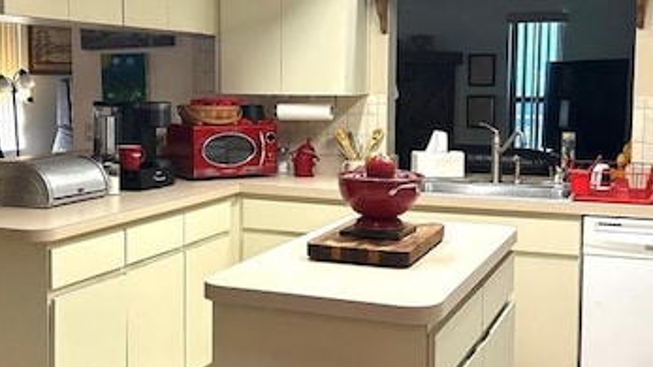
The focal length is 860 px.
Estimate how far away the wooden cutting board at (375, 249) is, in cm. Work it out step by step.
Edge pixels: (306, 244), (442, 240)
Physical span ≈ 37.5 cm
Span in the image = √((442 − 306)² + (244 − 240)²) = 136 px
Distance = focal length × physical span / span in the image = 860 × 37.5 / 136 = 237.1 cm
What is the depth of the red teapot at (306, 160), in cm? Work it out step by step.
Edge pixels: (307, 138), (307, 177)
Physical span ≈ 21.2 cm
Span in the image = 177 − 138 = 39 px
Distance = focal length × physical span / span in the image = 860 × 21.2 / 39 = 467.5 cm
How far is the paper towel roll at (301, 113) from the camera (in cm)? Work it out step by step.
Edge pixels: (275, 111), (333, 111)
Physical span ≈ 31.7 cm
Span in the image = 333 − 275 = 58 px
Distance = focal length × physical span / span in the image = 860 × 31.7 / 58 = 470.0 cm
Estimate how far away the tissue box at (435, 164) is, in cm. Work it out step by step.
Edge pixels: (410, 164), (465, 164)
Physical span ≈ 27.6 cm
Span in the image = 465 − 410 = 55 px
Distance = focal length × physical span / span in the image = 860 × 27.6 / 55 = 431.6 cm
